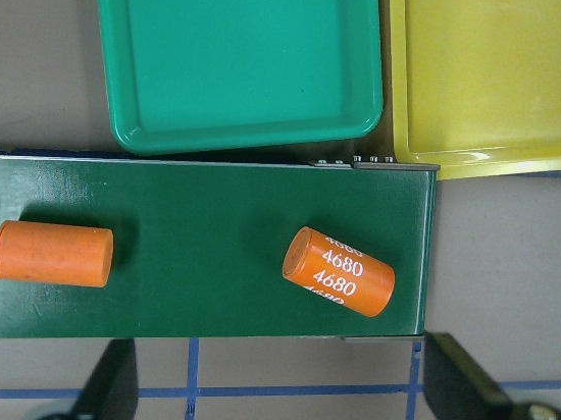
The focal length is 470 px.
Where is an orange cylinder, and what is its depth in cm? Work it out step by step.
Location: (322, 264)
Opposite edges: (288, 249), (390, 296)
Apparent size = sqrt((390 - 288)^2 + (296 - 249)^2) = 112 px
True size ≈ 9.3 cm
Depth = focal length * true size / apparent size = 470 * 9.3 / 112 = 39.0 cm
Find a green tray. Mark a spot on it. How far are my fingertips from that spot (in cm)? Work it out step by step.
Where the fingertips would meet: at (276, 346), depth ≈ 16.0 cm
Green tray: at (241, 38), depth ≈ 44.9 cm
Ahead = object depth - fingertip depth = 44.9 - 16.0 = 28.9 cm
Right of the fingertips ≈ -1.2 cm
Down from the fingertips ≈ -18.8 cm
Straight-line distance = sqrt(ahead^2 + right^2 + down^2) = sqrt(28.9^2 + (-1.2)^2 + (-18.8)^2) = 34.5 cm
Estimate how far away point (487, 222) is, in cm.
49.8
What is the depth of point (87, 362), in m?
0.47
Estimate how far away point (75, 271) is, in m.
0.37
